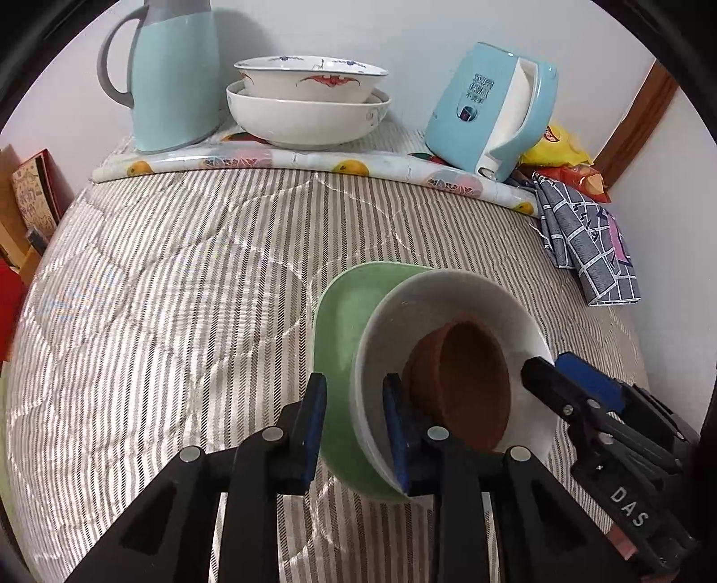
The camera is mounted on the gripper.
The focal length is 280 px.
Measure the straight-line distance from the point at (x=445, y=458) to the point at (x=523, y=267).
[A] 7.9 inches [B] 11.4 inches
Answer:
[B]
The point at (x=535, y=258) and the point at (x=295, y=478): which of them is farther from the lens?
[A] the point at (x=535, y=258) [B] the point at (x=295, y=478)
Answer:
[A]
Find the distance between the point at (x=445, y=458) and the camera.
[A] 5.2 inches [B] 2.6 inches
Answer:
[B]
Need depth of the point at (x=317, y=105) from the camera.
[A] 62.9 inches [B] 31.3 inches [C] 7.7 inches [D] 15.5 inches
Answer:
[C]
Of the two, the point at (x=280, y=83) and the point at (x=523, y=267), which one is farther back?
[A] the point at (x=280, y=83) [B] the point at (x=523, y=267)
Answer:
[B]
